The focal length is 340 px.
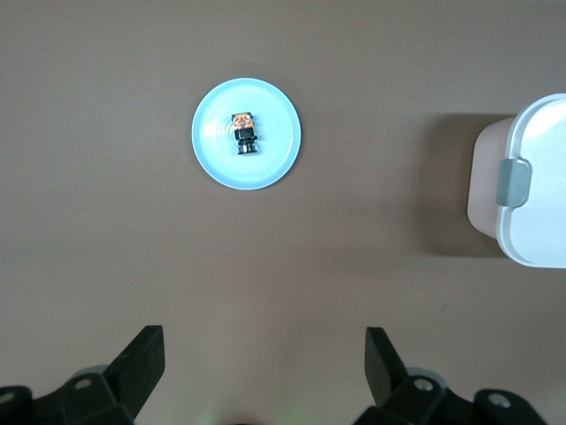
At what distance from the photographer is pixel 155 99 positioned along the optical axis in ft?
1.917

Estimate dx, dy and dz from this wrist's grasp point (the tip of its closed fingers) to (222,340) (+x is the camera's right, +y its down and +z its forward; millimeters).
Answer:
(-111, 176, 492)

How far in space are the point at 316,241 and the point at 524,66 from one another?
46.9 centimetres

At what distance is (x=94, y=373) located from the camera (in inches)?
4.37

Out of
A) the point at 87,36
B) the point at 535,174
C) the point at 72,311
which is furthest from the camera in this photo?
the point at 72,311

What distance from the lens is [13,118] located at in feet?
1.921

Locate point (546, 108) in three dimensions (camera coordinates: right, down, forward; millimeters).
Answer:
(342, -142, 446)

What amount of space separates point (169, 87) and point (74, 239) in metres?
0.324

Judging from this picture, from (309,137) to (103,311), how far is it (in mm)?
500

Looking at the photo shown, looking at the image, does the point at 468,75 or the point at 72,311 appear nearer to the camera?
the point at 468,75

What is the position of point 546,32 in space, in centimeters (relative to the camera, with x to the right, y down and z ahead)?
(43.9, -31.1, 57.6)

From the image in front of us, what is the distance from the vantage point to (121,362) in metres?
0.118

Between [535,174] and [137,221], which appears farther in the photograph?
[137,221]

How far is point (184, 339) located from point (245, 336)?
11.7cm

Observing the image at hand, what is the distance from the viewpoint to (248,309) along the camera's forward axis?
647 millimetres

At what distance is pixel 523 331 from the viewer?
0.663 m

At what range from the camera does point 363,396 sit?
680 mm

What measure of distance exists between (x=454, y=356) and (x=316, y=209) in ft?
1.321

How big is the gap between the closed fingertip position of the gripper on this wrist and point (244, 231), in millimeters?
465

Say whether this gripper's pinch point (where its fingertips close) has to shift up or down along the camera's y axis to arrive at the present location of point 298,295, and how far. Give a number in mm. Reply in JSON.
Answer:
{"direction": "down", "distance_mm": 86}

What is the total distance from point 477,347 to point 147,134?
0.739m

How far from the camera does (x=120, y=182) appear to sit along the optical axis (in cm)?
60.6

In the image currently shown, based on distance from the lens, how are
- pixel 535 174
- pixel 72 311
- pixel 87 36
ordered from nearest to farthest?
pixel 535 174 → pixel 87 36 → pixel 72 311

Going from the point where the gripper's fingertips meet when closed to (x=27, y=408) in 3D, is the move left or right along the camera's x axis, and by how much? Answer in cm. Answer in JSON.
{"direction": "left", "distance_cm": 6.3}

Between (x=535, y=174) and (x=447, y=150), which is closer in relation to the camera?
(x=535, y=174)

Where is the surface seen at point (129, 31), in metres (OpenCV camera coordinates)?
(-0.261, -0.308, 0.567)

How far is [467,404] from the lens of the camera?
0.103 meters
